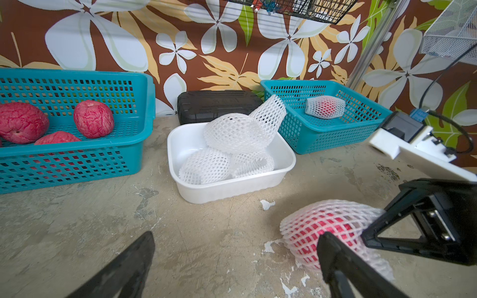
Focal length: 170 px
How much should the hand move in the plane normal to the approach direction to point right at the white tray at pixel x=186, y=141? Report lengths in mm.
left by 112 mm, then down by 68 mm
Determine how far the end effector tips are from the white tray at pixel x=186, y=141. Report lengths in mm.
approximately 304 mm
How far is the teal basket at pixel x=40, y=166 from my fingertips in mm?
approximately 315 mm
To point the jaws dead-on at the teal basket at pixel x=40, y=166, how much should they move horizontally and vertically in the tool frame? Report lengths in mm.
left by 280 mm, then down by 41 mm
